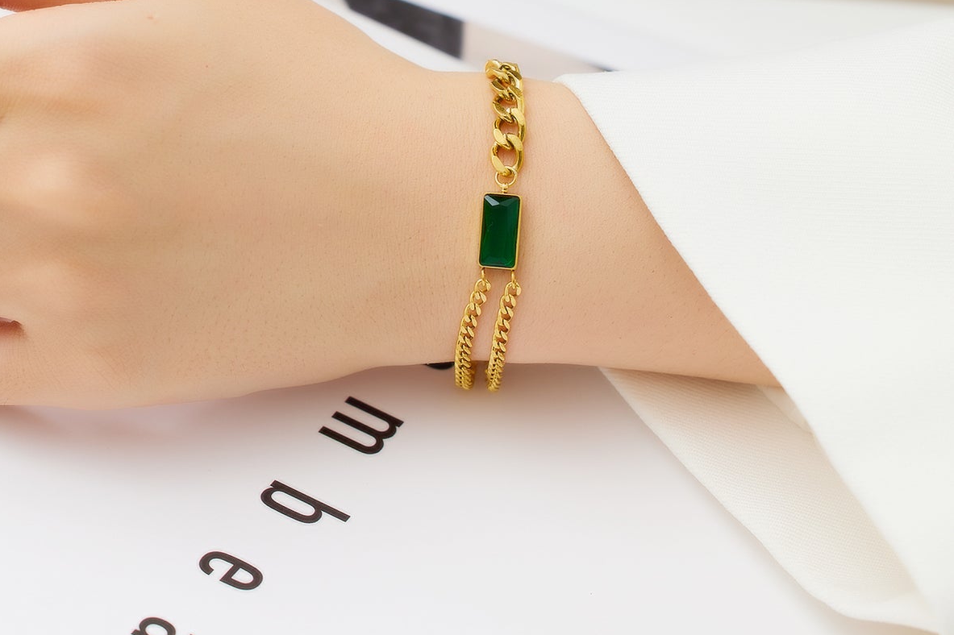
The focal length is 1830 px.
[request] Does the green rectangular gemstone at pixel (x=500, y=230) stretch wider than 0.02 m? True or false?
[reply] False
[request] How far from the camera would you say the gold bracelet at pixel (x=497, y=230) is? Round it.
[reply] Around 33 cm
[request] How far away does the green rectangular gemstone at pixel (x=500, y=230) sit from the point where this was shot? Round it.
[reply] Around 33 cm
